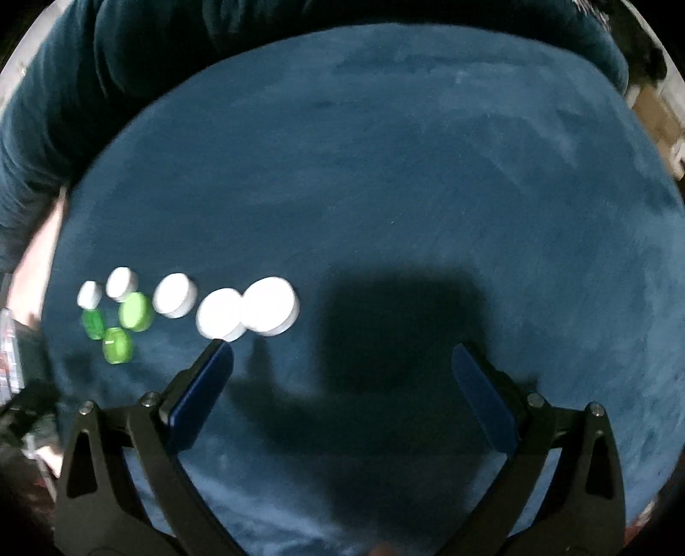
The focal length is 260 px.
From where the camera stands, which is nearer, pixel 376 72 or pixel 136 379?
pixel 136 379

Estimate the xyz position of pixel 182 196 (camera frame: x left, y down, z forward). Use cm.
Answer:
(12.7, -6.3, 18.4)

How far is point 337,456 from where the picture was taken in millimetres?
114

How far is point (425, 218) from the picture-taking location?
0.461ft

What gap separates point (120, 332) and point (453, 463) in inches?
9.55

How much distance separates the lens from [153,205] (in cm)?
19.1

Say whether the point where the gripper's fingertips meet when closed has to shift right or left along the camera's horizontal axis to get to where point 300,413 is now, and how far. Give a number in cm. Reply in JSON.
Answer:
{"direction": "left", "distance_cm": 2.0}

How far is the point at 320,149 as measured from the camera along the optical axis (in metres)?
0.17

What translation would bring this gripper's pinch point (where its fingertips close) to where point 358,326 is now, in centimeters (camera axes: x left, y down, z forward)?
(-1.0, -0.9, 0.2)

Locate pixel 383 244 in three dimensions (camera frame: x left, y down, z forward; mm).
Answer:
(-25, -15, 141)

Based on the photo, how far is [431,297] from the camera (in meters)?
0.13

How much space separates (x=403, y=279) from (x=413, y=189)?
0.182ft

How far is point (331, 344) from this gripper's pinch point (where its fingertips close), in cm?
0.5

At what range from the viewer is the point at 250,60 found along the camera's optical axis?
0.755 feet

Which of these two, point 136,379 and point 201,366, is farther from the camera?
point 136,379

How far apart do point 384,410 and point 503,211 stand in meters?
0.13

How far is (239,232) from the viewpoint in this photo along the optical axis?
0.16 m

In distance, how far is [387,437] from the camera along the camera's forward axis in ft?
0.37

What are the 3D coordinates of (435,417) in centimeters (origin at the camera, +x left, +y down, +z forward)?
(-4.9, 7.3, 11.2)

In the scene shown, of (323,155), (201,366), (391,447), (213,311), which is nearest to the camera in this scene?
(201,366)

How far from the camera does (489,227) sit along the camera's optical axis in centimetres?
13.2

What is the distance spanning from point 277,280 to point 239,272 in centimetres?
3.7

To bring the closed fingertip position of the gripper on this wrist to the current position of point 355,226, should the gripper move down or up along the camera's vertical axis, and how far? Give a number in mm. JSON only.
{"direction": "up", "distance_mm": 63}

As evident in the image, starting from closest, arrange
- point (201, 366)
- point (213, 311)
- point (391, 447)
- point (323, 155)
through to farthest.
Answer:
point (201, 366) → point (391, 447) → point (213, 311) → point (323, 155)

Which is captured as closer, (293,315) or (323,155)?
(293,315)

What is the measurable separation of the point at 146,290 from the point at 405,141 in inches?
8.56
